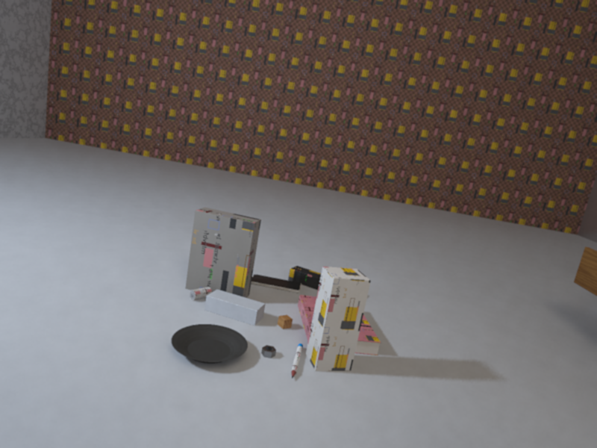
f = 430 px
Query: Estimate the distance that separates the spot at (463, 286) and the plate at pixel (209, 343). No need to be exact.
Result: 108 centimetres.
Query: Determine whether the box at pixel (337, 319) is positioned at a distance of less than 100 centimetres from the camera. Write 1 for yes and 0 for no.
Result: 1
Query: Report the depth value at the phone at pixel (276, 283). No need to be exact.
Result: 127 centimetres.
Query: Is the plate at pixel (209, 343) more than 46 centimetres from where the picture was taken? Write 1 for yes and 0 for no.
Result: 1
Query: How much distance separates the camera from the spot at (463, 286)? No need to be exact.
Result: 161 centimetres.
Query: Judge whether the spot at (186, 223) lies more than 320 centimetres away from the camera. Write 1 for yes and 0 for no.
Result: 0
Query: As seen in the photo, which lies farther from the camera: the spot at (412, 290) or the spot at (142, 308)?
Result: The spot at (412, 290).
Query: Is the spot at (207, 290) nearer to the point the photo was taken from than the nut at pixel (269, 351)? Write 1 for yes and 0 for no.
Result: 0
